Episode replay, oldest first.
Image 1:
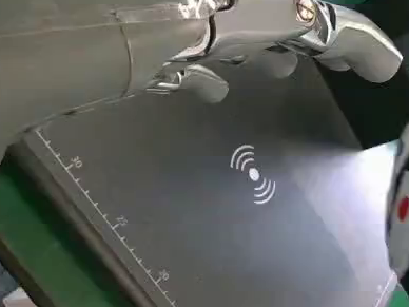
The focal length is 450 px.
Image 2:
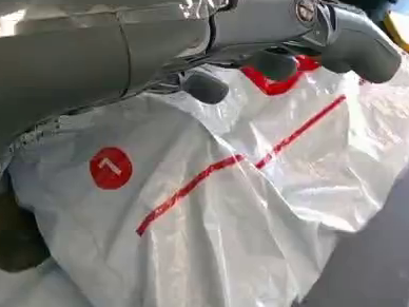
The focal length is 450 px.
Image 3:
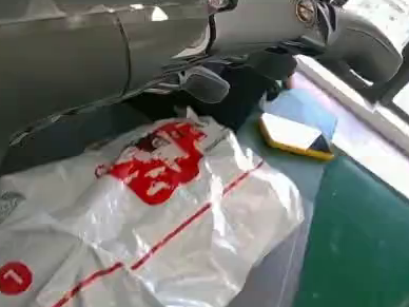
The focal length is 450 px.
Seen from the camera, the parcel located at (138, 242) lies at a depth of 334 millimetres.
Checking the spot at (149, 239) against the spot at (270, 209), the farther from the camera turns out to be the spot at (270, 209).
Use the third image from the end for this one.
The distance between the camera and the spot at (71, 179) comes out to 314 millimetres.
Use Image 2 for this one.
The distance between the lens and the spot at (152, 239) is 189 millimetres.
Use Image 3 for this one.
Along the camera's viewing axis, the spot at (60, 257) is 282 millimetres out.
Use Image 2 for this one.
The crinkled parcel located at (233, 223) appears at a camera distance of 190 millimetres.
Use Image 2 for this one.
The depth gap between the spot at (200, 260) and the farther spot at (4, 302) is 36 millimetres.
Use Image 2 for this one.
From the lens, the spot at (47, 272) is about 231 millimetres away.
